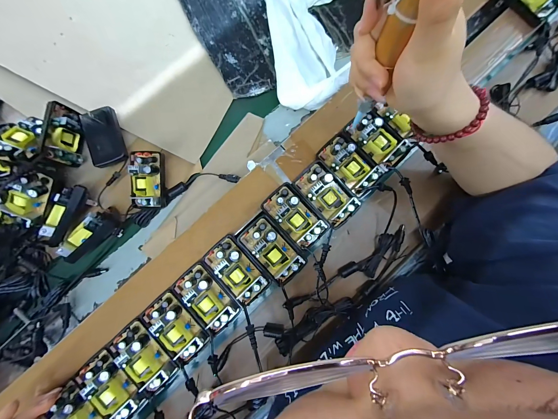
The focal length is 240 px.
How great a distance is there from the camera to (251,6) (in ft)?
1.263

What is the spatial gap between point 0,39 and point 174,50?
0.773 feet

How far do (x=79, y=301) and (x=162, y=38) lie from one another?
16.66 inches

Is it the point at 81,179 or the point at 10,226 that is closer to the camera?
the point at 10,226

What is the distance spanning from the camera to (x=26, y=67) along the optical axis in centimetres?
35.4

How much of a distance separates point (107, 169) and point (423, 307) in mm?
465

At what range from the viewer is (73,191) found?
1.074ft

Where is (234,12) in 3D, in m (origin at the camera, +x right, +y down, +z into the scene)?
(-0.072, -0.314, 0.383)

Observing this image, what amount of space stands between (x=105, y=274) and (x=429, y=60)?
1.441 feet

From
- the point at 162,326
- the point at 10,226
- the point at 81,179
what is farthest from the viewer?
the point at 81,179

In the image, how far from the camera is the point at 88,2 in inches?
14.88

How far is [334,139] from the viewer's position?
0.314 metres

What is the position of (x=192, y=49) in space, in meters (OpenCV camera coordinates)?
(-0.138, -0.257, 0.385)

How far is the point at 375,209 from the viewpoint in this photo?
37.5 centimetres

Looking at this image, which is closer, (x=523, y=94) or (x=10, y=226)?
(x=10, y=226)

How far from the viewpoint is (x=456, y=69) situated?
0.163m

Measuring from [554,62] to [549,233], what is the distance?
1.174ft

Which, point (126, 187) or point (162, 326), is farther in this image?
point (126, 187)

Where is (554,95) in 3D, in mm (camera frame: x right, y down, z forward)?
(436, -181, 380)

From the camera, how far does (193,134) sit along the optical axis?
0.376 metres

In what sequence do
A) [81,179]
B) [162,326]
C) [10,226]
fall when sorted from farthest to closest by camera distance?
[81,179] > [10,226] > [162,326]

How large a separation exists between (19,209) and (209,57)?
0.338m

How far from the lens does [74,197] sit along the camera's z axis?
327 mm
